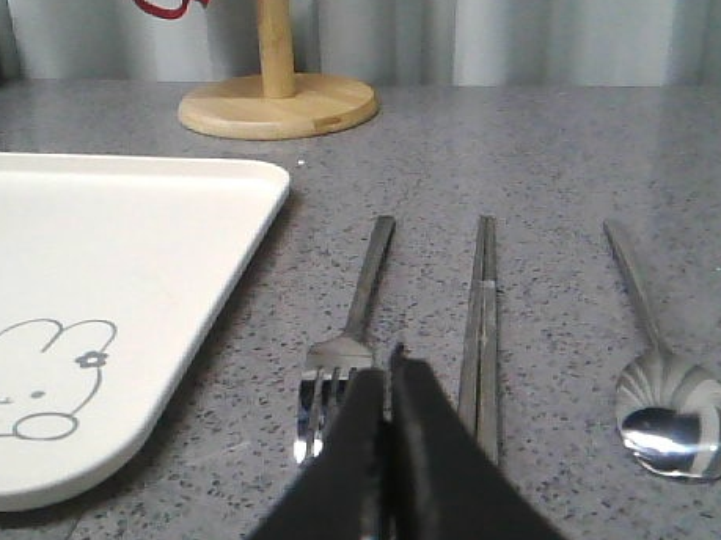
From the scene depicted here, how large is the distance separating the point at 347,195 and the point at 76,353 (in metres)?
0.184

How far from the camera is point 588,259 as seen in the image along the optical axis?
35.9 centimetres

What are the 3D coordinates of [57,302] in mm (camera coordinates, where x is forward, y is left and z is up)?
(334, 128, -13)

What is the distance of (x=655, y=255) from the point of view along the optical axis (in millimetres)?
362

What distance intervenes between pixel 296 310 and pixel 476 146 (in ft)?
0.743

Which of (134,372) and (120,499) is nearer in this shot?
(120,499)

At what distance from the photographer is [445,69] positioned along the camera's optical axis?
0.649 meters

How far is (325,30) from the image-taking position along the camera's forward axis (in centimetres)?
64.5

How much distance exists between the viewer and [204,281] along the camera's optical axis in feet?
1.136

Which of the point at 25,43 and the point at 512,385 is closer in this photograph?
the point at 512,385

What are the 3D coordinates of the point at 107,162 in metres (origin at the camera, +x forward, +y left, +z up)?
(0.458, 0.149, 0.064)

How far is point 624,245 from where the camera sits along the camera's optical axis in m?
0.367

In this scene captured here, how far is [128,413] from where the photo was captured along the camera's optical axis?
0.873 feet

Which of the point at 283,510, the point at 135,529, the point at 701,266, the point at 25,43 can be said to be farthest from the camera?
the point at 25,43

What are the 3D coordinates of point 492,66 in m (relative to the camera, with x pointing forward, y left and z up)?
(0.632, -0.110, 0.169)

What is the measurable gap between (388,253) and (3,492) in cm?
20.0

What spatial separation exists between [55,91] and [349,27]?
9.87 inches

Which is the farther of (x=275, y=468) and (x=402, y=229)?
(x=402, y=229)

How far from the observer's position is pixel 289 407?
26.9 cm

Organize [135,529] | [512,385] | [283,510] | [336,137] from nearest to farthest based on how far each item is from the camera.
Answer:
[283,510] < [135,529] < [512,385] < [336,137]

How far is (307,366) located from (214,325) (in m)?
0.068

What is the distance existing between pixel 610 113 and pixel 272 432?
409mm

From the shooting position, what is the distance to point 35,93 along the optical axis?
64.1 cm
